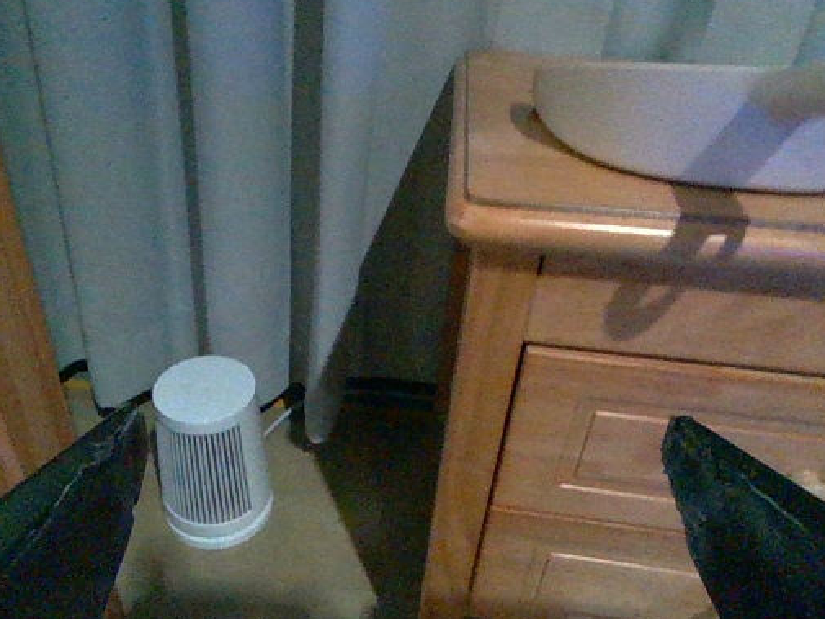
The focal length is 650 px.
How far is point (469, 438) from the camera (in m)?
0.45
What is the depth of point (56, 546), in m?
0.07
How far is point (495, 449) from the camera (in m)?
0.45
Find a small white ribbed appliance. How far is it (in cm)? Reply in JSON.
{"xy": [211, 451], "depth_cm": 72.5}
